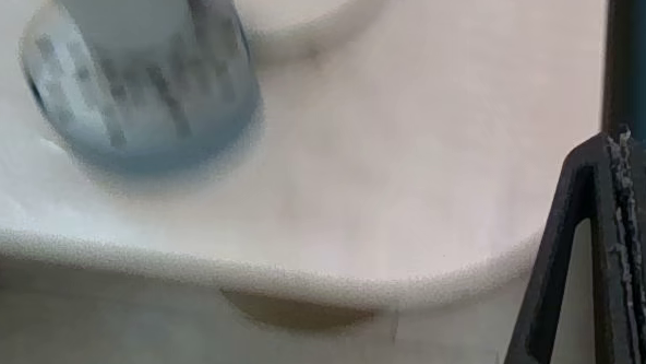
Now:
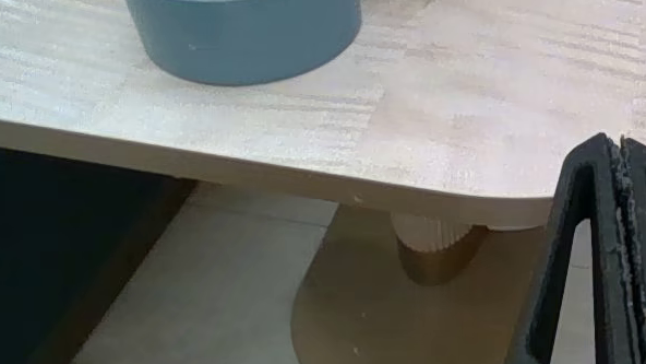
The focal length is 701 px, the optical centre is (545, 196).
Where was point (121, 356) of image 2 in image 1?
[34, 277]
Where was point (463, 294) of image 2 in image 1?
hidden
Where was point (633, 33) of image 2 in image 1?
[499, 111]
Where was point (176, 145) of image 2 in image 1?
[107, 246]
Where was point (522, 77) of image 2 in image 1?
[402, 159]
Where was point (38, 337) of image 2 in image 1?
out of view
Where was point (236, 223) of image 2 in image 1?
hidden
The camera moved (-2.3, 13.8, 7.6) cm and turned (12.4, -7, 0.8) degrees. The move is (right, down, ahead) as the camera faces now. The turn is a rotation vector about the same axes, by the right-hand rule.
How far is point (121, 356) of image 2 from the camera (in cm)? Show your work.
Match in image 1: (34, 277)
Lens distortion: small
With the camera's turn undone = (34, 277) rotated by (-12.4, 7, -0.8) degrees = (137, 431)
Shift in y = 431 − 356 = 75 px
Pixels from centre = 431 − 196 = 235 px
Depth = (focal length × move down − pixels from centre × move ahead) ÷ shift = (701 × 13.8 − 235 × 7.6) ÷ 75 = (9673.8 − 1786) ÷ 75 = 7887.8 ÷ 75 = 105.2 cm
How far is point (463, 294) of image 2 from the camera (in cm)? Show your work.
Match in image 1: hidden, so can't triangulate
Estimated depth ≈ 112.1 cm
